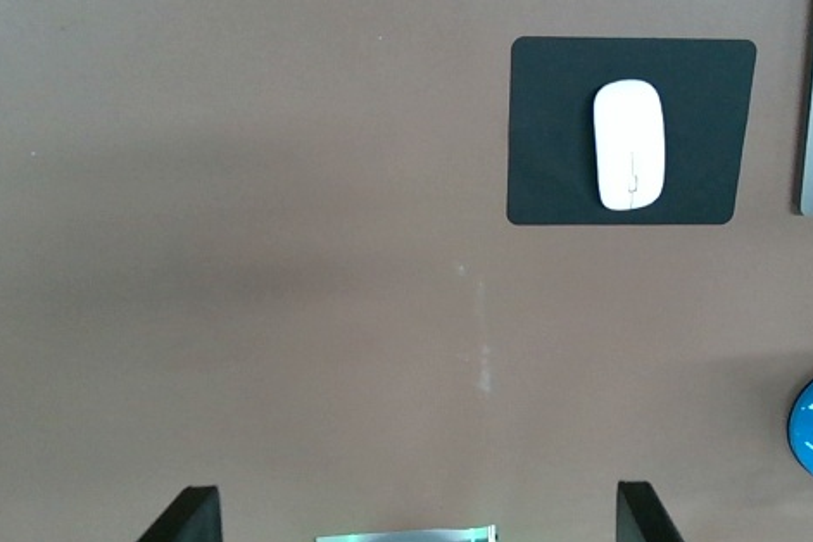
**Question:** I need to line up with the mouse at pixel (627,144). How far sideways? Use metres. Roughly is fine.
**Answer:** right by 0.15 m

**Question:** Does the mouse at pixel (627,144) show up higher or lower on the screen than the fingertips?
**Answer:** higher

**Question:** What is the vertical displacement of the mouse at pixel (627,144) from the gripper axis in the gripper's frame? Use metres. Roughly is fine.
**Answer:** up by 0.11 m

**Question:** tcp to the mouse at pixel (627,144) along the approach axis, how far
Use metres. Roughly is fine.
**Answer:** approximately 0.41 m

